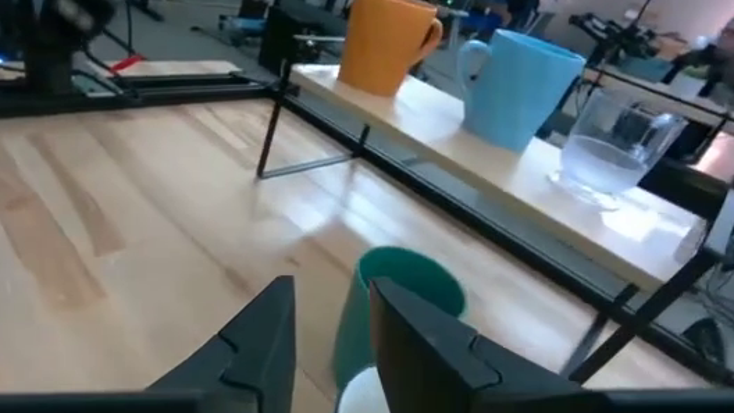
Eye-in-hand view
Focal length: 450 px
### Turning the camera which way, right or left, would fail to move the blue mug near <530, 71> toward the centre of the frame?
left

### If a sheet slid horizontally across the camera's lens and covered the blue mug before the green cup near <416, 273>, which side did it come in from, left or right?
right

